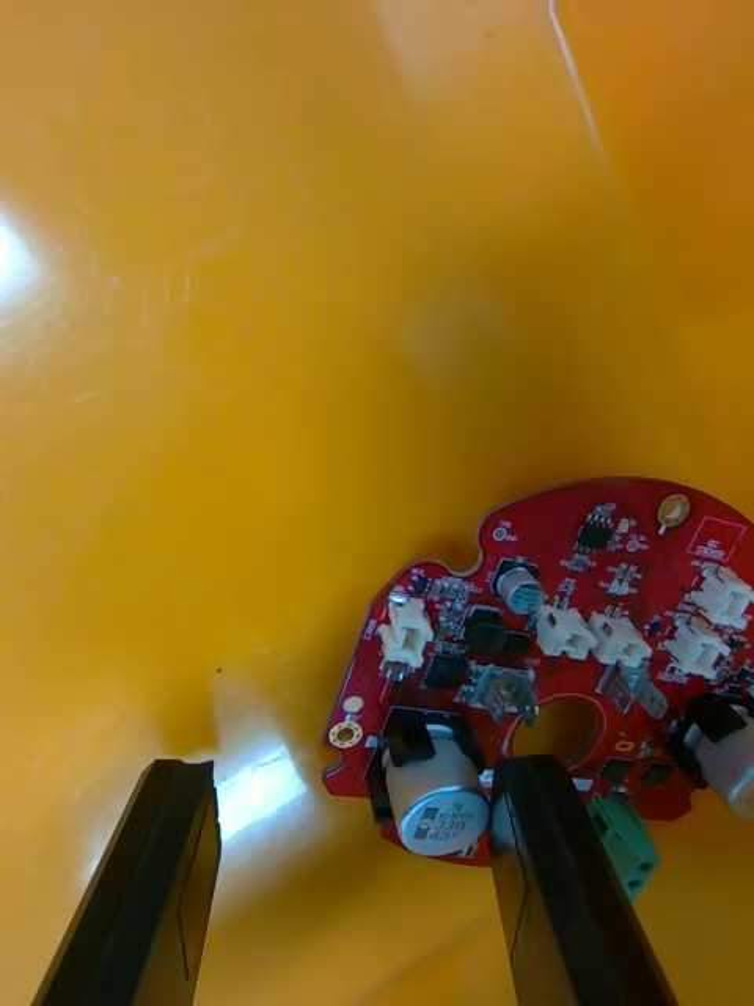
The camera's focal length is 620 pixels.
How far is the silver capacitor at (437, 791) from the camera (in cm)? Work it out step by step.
Real size ≈ 1.5 cm
Edge pixels: (392, 808), (476, 777)
Apparent size = √((476 - 392)² + (808 - 777)²) = 90 px
Depth = focal length · real size / apparent size = 620 · 1.5 / 90 = 10.3 cm
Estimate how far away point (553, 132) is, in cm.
10.1
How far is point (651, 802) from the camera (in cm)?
12.7
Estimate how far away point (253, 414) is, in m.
0.102
